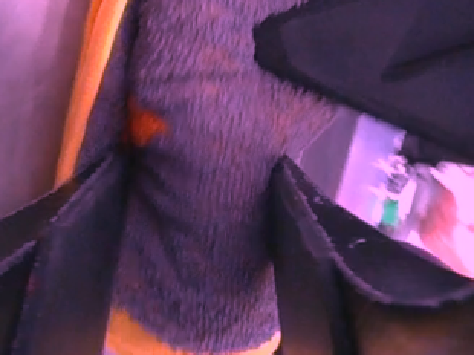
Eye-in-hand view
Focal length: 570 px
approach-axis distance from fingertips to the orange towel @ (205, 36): 1 centimeter
